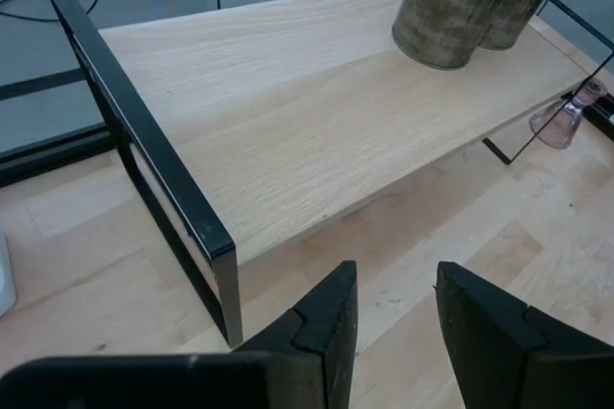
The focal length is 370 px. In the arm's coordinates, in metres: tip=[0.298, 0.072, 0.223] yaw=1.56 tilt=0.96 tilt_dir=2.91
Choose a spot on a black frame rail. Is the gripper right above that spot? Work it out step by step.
Black frame rail: at (133, 126)
Going straight down, the gripper lands at: (288, 384)
Error right in the picture: about -0.107 m
Error up in the picture: about 0.084 m
Picture right, in the arm's axes = (cos(yaw), sin(yaw)) = (cos(1.56), sin(1.56)) = (0.011, 1.000)
Picture up, in the arm's axes = (-sin(yaw), cos(yaw)) = (-1.000, 0.011)
Move = error right * picture right + error up * picture up = -0.107 * (0.011, 1.000) + 0.084 * (-1.000, 0.011) = (-0.085, -0.106) m
Goal = tip + move = (0.298, 0.072) + (-0.085, -0.106) = (0.213, -0.034) m
Length of the move = sqrt((-0.085)^2 + (-0.106)^2) = 0.136 m
Lined up (within 0.02 m)? 0.136 >= 0.02, so no
